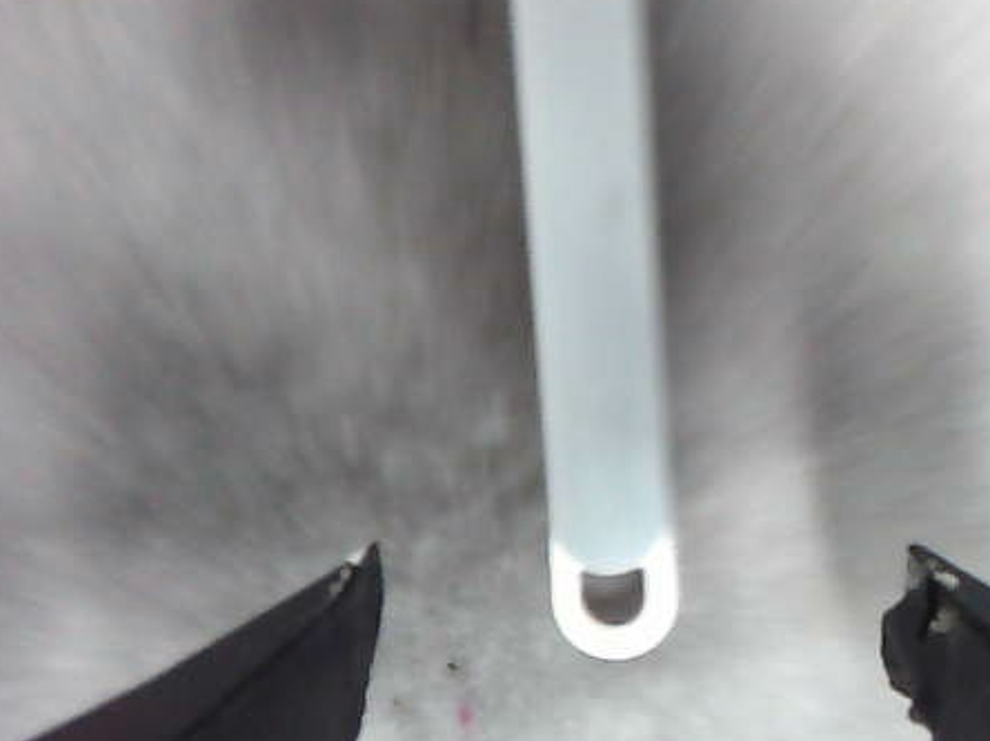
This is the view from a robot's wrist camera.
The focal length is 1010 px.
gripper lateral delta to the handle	left 0.4 inches
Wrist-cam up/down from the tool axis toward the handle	up
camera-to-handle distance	6.5 inches
